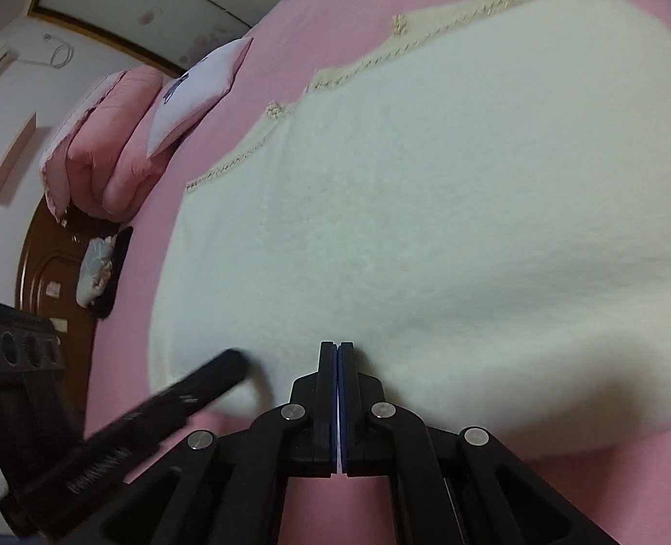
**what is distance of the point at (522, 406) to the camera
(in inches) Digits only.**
3.3

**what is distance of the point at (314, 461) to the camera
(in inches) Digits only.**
2.6

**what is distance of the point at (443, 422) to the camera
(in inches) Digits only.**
4.0

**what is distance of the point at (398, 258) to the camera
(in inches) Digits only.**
5.3

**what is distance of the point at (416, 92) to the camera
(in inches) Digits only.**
6.3

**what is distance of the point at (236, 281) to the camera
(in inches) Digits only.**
8.3

